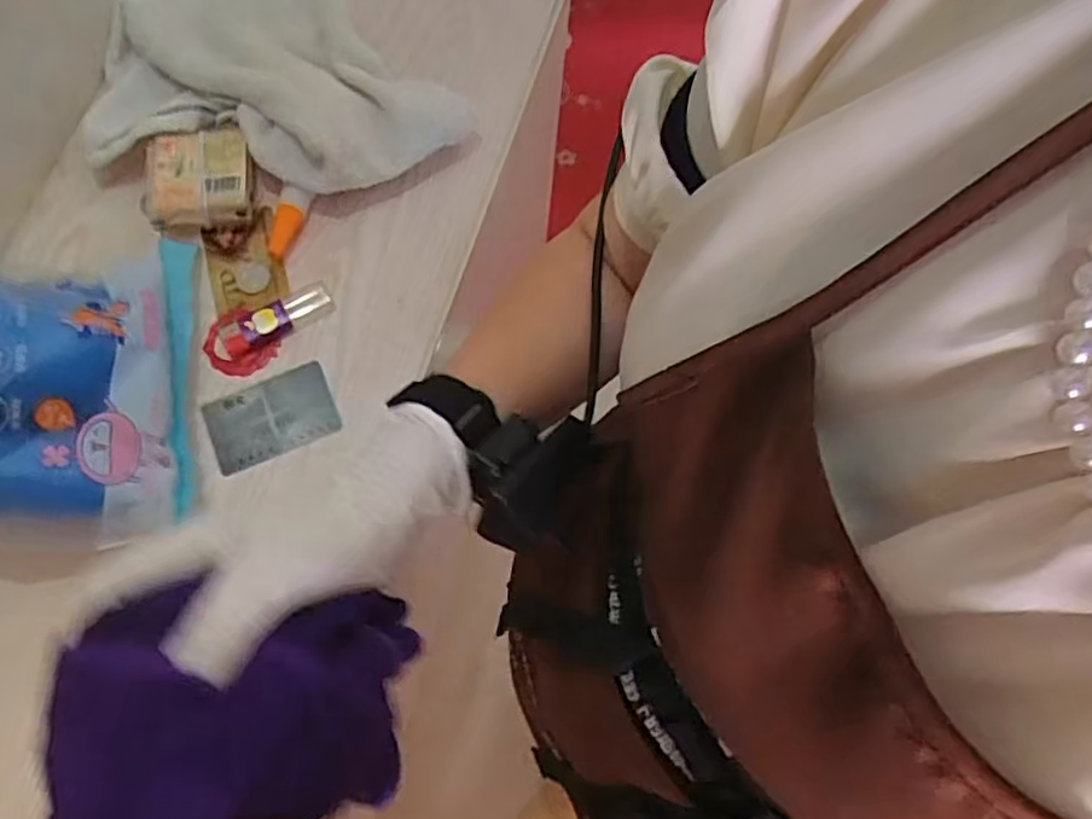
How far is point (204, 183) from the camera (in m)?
0.536
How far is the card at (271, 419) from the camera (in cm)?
51.3
